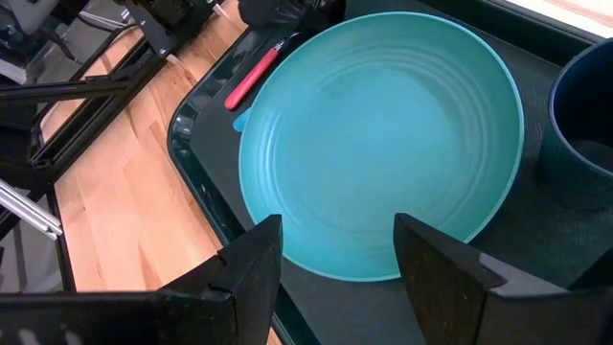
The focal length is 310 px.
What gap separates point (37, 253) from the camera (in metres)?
0.49

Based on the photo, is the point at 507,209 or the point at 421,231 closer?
the point at 421,231

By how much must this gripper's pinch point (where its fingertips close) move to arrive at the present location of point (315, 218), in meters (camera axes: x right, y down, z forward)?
(-0.006, 0.026, 0.197)

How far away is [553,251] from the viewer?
0.23 metres

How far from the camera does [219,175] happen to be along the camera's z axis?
0.38 meters

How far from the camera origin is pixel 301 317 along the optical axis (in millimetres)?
287

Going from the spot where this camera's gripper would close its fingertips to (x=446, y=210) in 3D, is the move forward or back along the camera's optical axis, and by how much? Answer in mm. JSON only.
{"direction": "forward", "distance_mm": 150}

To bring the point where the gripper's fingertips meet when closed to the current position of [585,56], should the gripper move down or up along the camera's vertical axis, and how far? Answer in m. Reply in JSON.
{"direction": "up", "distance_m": 0.080}

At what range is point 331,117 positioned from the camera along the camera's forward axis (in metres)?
0.33

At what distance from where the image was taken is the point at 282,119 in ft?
1.14

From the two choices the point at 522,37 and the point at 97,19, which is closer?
the point at 522,37

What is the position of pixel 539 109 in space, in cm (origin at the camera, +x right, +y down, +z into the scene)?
(19.3, -5.4, 26.0)

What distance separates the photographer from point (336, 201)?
30.3 centimetres

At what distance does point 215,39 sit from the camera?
1.541 feet

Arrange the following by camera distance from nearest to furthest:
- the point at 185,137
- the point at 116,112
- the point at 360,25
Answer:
the point at 360,25 < the point at 185,137 < the point at 116,112

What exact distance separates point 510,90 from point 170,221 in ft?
1.27

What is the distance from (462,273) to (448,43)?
28.2 cm

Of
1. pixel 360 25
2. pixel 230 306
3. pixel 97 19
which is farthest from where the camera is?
pixel 97 19

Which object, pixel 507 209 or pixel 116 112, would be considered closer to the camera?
pixel 507 209

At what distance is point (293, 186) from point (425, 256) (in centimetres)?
24.6

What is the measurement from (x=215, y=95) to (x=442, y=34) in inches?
11.42

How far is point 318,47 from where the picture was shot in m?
0.34

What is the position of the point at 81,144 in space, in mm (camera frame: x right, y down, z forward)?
(-387, -50, 517)

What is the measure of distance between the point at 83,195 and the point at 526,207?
58.5cm

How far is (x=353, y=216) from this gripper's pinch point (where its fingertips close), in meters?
0.19

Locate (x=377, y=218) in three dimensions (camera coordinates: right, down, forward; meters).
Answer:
(0.060, 0.040, 0.282)

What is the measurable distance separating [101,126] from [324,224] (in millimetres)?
441
